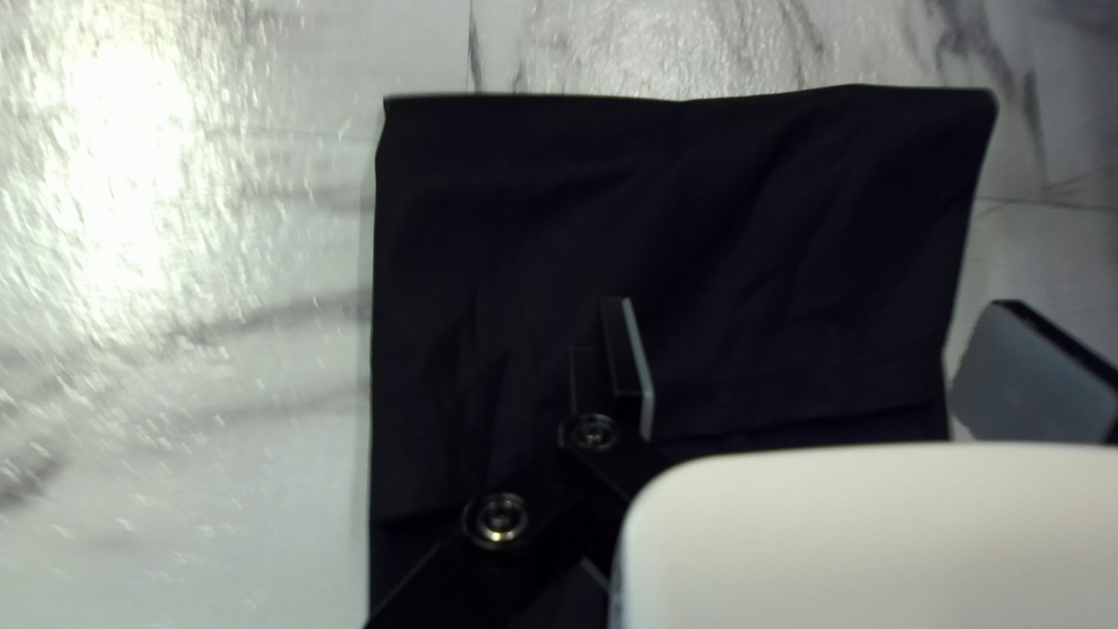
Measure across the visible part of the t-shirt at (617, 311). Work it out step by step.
Actual span ~ 25.1 cm
Endpoints: (373, 318), (953, 302)
Span in the image = sqrt((953 - 373)**2 + (318 - 302)**2) = 580 px
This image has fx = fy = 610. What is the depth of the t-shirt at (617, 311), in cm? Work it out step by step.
Depth = focal length * actual span / span in the image = 610 * 25.1 / 580 = 26.4 cm
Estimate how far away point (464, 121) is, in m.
0.263
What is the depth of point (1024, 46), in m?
0.338
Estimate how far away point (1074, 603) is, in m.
0.062
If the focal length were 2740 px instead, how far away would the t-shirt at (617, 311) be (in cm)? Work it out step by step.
Depth = focal length * actual span / span in the image = 2740 * 25.1 / 580 = 118.6 cm
